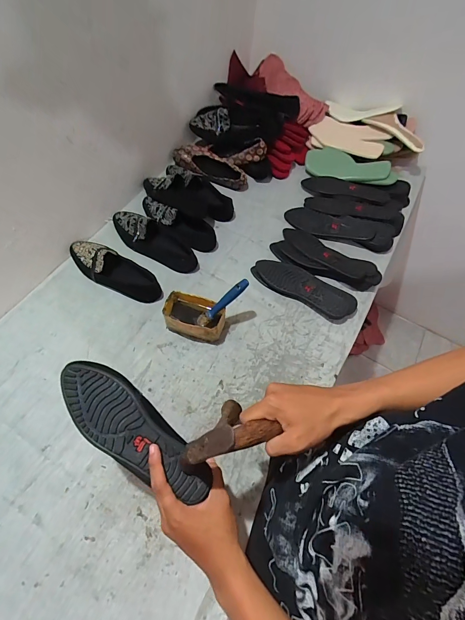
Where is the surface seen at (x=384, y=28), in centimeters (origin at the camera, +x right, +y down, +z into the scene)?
(30.5, -56.3, 63.3)

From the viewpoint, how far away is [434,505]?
22.7 centimetres

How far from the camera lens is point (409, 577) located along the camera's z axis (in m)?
0.22

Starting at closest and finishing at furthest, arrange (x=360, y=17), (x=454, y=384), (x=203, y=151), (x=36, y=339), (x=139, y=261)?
1. (x=454, y=384)
2. (x=360, y=17)
3. (x=36, y=339)
4. (x=139, y=261)
5. (x=203, y=151)

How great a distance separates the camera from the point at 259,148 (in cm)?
90.8

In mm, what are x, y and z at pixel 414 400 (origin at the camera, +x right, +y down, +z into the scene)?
(215, 107, 374)

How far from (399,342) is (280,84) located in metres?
1.28

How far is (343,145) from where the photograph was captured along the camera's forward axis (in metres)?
1.00

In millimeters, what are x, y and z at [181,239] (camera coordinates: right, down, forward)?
(-131, -182, 814)

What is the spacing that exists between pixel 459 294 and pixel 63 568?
5.611 feet

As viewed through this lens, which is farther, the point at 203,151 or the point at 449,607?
the point at 203,151

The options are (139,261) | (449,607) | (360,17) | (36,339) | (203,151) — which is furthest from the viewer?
(203,151)

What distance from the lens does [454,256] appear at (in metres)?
1.36

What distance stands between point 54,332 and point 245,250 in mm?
489

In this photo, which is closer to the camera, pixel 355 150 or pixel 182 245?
pixel 182 245

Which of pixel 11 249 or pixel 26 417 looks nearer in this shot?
pixel 26 417

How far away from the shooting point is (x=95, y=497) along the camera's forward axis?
1.781 feet

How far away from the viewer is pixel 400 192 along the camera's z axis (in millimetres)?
917

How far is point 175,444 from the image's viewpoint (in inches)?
16.38

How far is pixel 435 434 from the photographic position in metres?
0.28

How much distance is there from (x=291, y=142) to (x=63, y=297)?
0.80m

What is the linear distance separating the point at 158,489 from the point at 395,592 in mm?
257

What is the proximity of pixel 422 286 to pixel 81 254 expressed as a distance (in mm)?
1457
